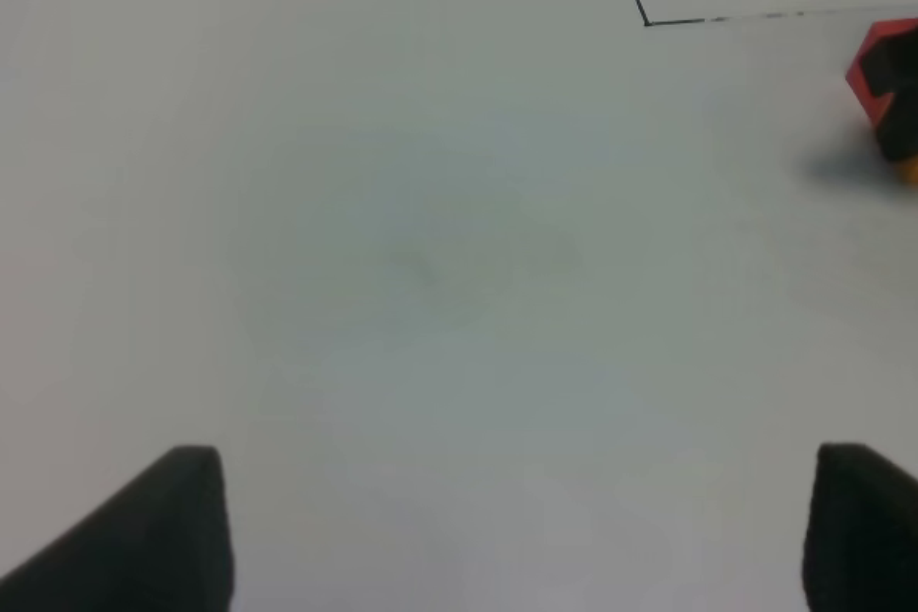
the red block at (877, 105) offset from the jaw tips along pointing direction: 379 mm
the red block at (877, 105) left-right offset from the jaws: Right by 194 mm
